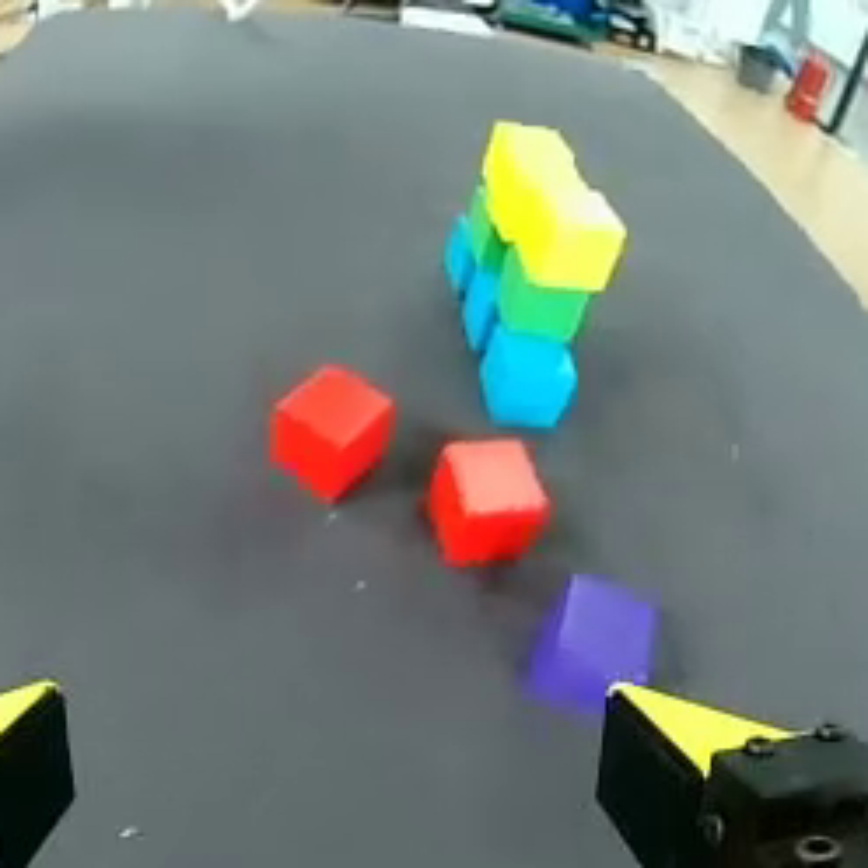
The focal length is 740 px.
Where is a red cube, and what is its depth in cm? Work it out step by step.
Pixel: (327, 425)
Opposite edges: (290, 470), (374, 386)
Size in pixels = sqrt((374 - 290)^2 + (470 - 386)^2) = 119 px
True size ≈ 4.2 cm
Distance from the camera = focal length * true size / size in pixels = 740 * 4.2 / 119 = 26.1 cm
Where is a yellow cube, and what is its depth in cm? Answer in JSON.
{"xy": [575, 236], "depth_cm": 26.1}
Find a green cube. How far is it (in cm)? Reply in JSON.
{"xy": [544, 313], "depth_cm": 28.5}
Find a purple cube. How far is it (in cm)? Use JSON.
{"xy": [600, 635], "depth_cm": 20.5}
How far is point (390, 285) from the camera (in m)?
0.359
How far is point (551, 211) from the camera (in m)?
0.265
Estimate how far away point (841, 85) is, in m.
3.430
